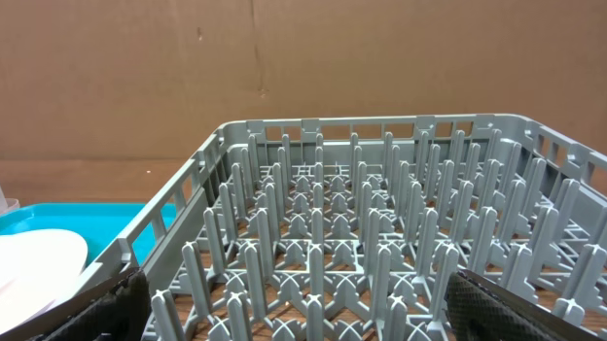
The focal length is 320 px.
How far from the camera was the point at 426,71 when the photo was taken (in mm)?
542

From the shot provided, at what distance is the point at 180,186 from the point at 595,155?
18.23 inches

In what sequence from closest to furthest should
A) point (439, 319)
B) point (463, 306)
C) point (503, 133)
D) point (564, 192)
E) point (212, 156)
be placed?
point (463, 306)
point (439, 319)
point (564, 192)
point (212, 156)
point (503, 133)

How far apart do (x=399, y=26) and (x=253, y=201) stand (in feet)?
1.210

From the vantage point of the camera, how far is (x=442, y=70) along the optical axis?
53.9 centimetres

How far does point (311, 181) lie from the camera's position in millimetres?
509

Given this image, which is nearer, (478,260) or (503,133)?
(478,260)

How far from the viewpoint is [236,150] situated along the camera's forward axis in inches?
21.19

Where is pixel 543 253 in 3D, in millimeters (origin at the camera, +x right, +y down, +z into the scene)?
(226, 78, 298)

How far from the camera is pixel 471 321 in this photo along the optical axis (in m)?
0.083

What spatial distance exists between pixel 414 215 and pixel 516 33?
0.377m

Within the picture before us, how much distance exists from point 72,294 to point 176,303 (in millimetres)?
125

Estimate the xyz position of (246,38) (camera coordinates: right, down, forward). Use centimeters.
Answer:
(-10.0, -23.2, 54.8)

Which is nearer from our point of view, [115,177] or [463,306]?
[463,306]

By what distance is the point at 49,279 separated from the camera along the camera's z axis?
32.5 centimetres

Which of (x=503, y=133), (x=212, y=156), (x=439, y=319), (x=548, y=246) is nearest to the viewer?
(x=439, y=319)

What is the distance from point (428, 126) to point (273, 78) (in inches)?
11.07

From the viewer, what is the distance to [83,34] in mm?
576

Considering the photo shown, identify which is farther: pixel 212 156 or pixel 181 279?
pixel 212 156

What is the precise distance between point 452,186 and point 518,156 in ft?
0.363

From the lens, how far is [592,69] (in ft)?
1.696

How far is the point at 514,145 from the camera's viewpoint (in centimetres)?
48.5

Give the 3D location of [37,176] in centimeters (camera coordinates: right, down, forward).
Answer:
(-53.7, 1.2, 62.0)
